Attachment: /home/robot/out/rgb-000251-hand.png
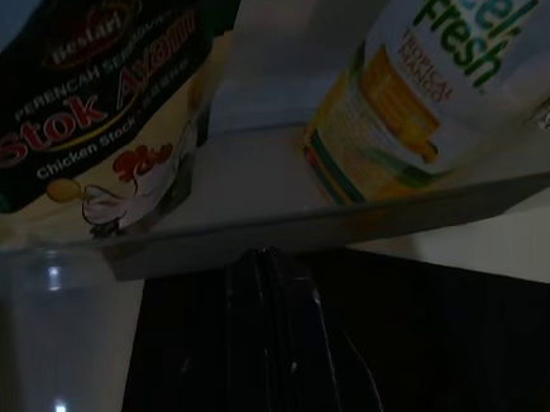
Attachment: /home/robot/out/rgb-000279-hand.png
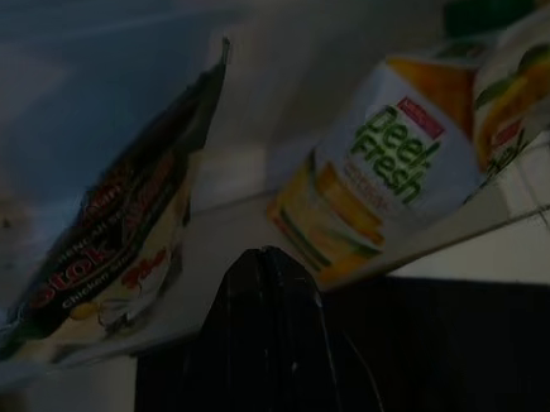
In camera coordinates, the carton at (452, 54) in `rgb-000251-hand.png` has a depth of 0.175 meters.
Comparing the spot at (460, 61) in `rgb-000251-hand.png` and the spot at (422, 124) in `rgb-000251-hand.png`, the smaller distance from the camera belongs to the spot at (460, 61) in `rgb-000251-hand.png`.
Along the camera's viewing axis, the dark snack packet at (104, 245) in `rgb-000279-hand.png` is 0.203 meters out.
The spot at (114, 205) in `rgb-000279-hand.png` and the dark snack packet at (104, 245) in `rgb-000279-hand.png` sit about 0.020 meters from each other.
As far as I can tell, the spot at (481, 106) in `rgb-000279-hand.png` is 0.176 meters from the camera.
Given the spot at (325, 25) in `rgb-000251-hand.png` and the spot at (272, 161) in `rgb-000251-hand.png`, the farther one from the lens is the spot at (272, 161) in `rgb-000251-hand.png`.
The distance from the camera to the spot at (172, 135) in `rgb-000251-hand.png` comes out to 0.219 meters.
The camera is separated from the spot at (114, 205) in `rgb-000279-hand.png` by 0.194 meters.
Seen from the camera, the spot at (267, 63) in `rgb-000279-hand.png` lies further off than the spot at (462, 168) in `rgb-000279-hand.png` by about 0.052 meters.
